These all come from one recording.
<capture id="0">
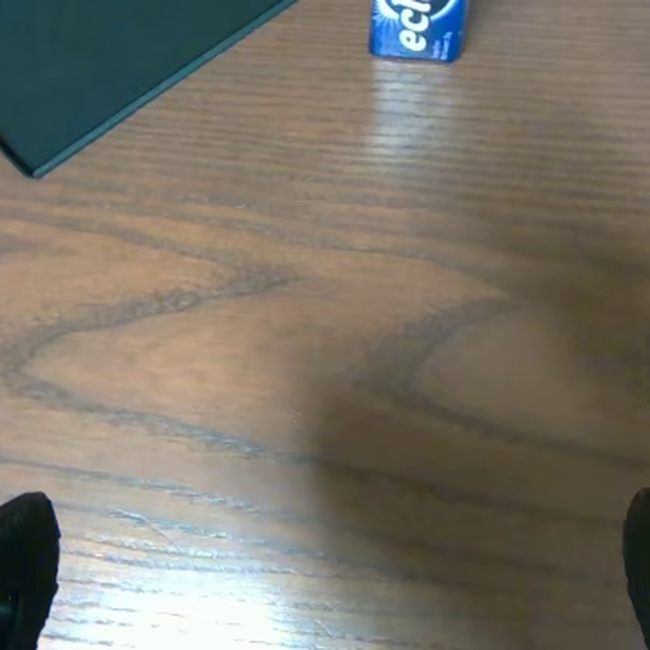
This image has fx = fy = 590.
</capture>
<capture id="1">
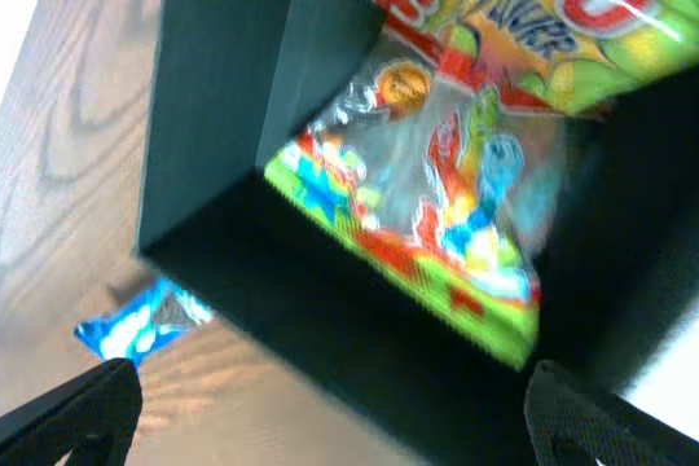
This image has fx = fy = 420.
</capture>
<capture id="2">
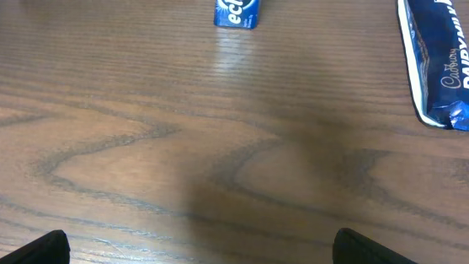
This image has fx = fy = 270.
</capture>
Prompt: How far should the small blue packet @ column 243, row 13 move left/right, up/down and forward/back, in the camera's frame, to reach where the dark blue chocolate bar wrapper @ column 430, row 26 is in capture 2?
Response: 0.145 meters to the right, 0.018 meters down and 0.017 meters back

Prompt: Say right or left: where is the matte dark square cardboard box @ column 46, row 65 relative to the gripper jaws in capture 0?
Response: Left

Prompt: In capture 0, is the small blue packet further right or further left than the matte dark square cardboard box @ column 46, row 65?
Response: Right

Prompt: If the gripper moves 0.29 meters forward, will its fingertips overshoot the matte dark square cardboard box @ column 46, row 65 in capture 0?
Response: Yes

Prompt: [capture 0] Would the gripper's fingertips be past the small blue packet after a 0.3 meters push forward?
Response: Yes

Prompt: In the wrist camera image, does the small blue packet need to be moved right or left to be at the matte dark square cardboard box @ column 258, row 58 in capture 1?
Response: Right

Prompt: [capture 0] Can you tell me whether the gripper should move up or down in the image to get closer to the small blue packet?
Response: Up

